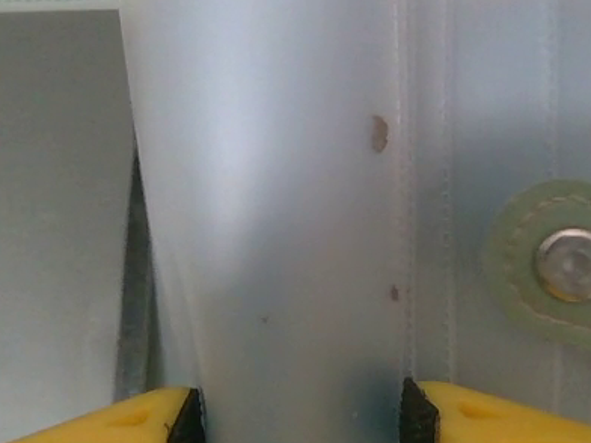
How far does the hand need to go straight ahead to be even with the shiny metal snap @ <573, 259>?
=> 0.01 m
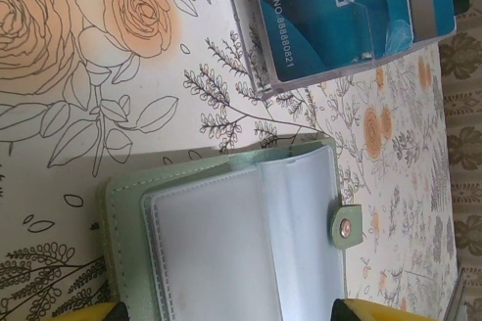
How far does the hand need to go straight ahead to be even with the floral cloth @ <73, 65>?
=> 0.03 m
